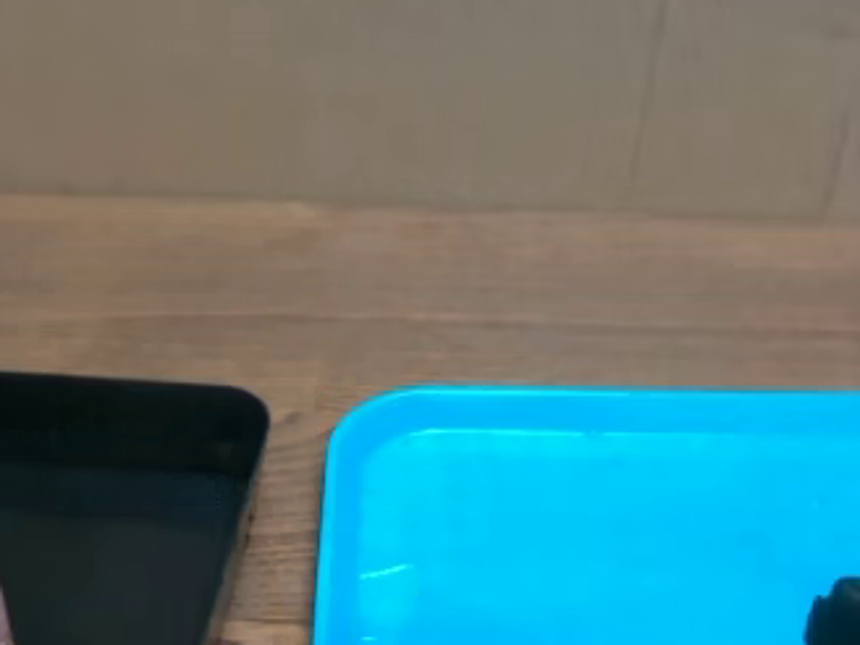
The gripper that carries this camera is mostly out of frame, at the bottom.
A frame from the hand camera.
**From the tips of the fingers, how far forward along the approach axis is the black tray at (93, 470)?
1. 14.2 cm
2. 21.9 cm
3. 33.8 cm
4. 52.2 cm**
2

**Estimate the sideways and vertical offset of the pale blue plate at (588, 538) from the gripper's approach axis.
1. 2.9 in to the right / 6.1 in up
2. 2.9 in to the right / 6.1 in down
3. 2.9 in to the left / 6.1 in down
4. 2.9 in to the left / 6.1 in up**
2

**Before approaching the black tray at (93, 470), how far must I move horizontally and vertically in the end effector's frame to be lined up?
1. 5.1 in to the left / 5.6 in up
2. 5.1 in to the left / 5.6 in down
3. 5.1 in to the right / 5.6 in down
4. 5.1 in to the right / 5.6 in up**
2

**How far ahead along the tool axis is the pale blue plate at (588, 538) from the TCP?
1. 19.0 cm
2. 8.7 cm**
1

